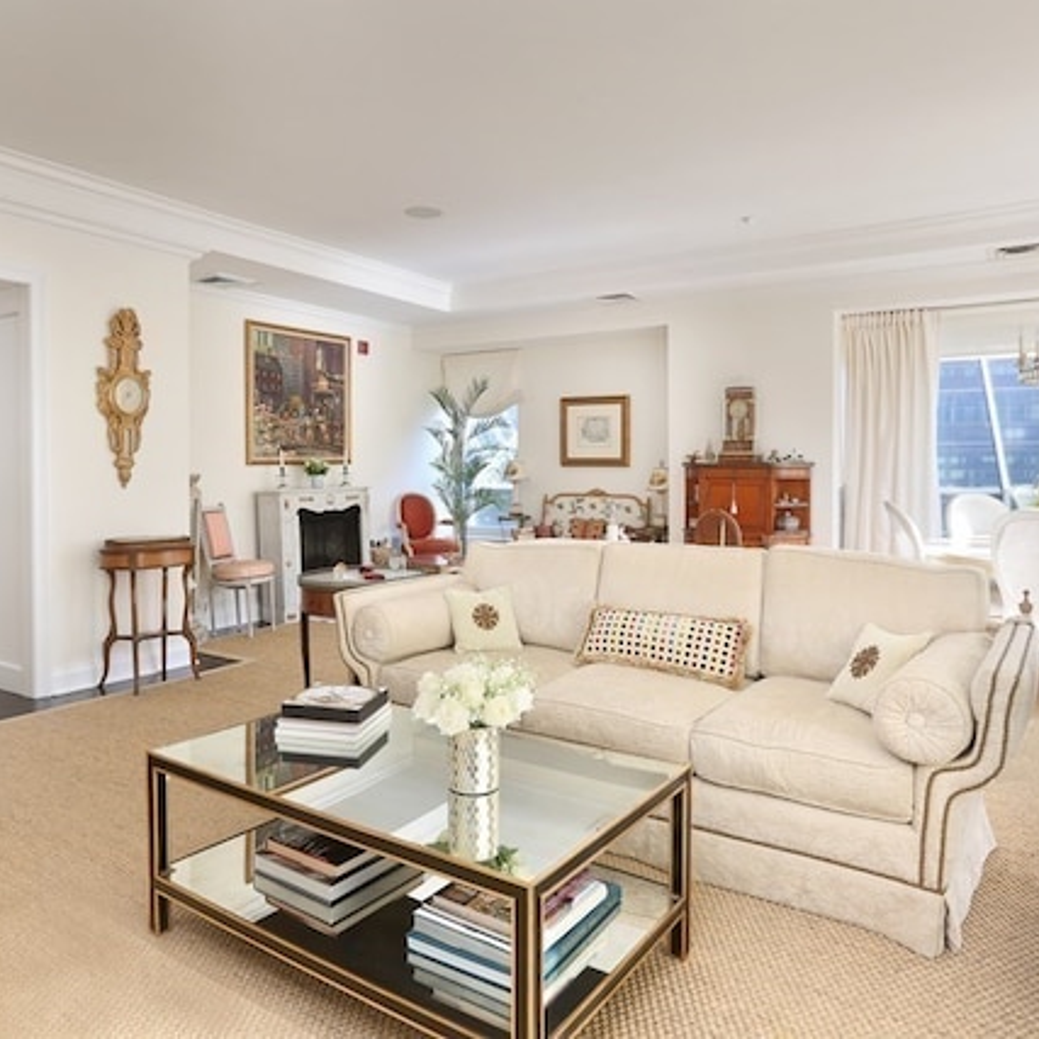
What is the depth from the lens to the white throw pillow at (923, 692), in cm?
224.4
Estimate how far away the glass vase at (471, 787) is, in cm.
205.5
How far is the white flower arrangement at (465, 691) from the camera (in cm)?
200.4
